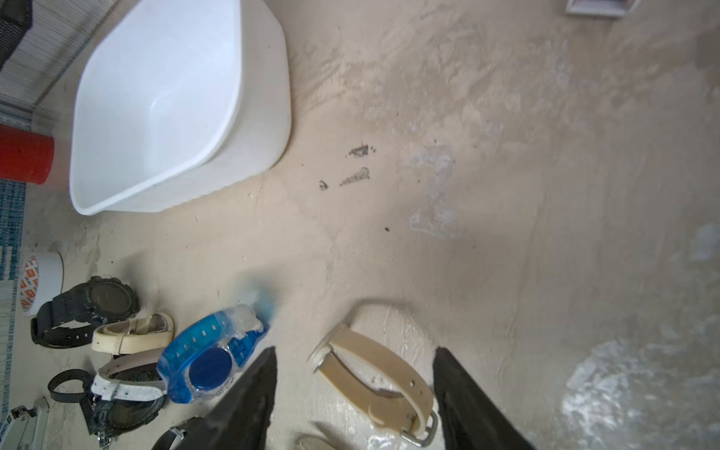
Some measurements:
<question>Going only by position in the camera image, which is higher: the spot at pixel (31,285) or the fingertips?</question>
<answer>the spot at pixel (31,285)</answer>
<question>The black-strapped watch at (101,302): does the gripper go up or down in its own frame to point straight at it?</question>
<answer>down</answer>
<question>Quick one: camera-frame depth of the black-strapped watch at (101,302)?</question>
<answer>0.26 m</answer>
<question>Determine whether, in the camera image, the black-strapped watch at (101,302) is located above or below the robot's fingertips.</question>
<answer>above</answer>
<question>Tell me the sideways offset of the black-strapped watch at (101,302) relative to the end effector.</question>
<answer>left by 0.27 m</answer>
